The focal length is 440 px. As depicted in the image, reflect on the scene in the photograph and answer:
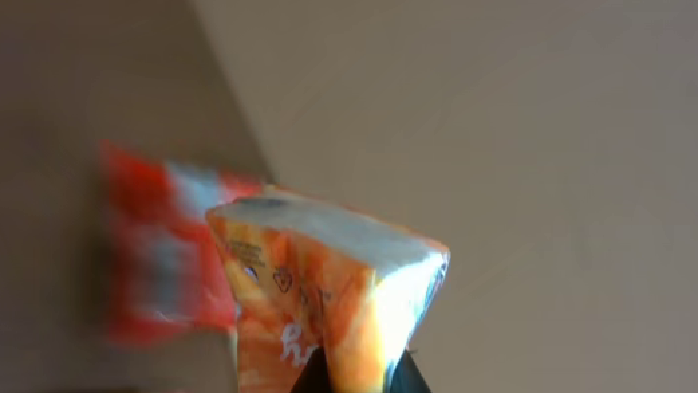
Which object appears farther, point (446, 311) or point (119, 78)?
point (446, 311)

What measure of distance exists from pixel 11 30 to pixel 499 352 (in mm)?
436

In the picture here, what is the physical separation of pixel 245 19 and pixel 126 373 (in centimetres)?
24.6

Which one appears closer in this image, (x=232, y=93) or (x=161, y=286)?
(x=161, y=286)

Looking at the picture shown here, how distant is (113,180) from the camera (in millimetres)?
228

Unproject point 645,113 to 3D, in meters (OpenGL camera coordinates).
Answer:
(0.258, 0.072, -0.370)

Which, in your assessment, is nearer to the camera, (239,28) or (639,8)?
(239,28)

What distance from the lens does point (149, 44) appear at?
29.5cm

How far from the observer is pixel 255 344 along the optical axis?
104 millimetres

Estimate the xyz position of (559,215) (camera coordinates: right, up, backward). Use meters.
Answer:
(0.190, -0.017, -0.385)

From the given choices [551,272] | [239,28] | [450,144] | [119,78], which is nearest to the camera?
[119,78]

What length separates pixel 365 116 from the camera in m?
0.340

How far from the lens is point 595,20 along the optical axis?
0.354m

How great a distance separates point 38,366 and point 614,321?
45.0 centimetres

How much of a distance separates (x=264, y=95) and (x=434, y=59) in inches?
5.26

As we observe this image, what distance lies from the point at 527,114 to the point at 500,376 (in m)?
0.253

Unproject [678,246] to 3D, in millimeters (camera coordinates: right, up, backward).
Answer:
(309, -46, -394)

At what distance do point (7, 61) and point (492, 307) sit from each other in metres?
0.393

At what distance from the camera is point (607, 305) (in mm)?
404

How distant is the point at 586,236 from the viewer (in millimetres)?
390

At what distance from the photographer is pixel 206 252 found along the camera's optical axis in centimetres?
22.4

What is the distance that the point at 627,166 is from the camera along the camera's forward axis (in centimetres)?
37.8

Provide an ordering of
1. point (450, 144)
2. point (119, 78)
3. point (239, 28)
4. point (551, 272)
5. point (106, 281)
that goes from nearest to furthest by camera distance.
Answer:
point (106, 281), point (119, 78), point (239, 28), point (450, 144), point (551, 272)
